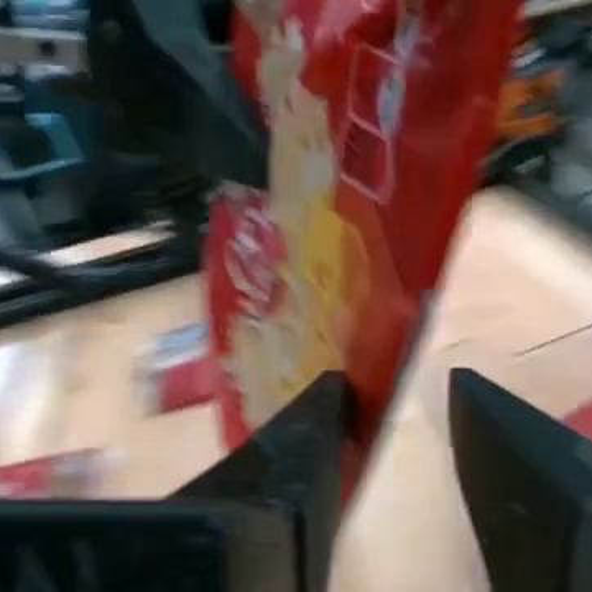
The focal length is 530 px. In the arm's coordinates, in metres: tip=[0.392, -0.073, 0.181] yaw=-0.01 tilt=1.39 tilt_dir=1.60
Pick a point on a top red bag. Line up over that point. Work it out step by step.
Top red bag: pixel (370, 74)
Where the gripper would land: (393, 388)
Error right in the picture ≈ 0.006 m, ignoring height (the point only appears left of the landing spot because of the viewpoint)
Error up in the picture ≈ 0.020 m
Picture right, in the arm's axes = (cos(yaw), sin(yaw)) = (cos(-0.01), sin(-0.01)) = (1.000, -0.010)
Picture up, in the arm's axes = (-sin(yaw), cos(yaw)) = (0.010, 1.000)
Move = error right × picture right + error up × picture up = 0.006 × (1.000, -0.010) + 0.020 × (0.010, 1.000) = (0.006, 0.020) m
Goal = tip + move = (0.392, -0.073) + (0.006, 0.020) = (0.398, -0.053) m
Length of the move = √(0.006² + 0.020²) = 0.021 m
Already lined up (within 0.02 m)? 0.021 ≥ 0.02, so no
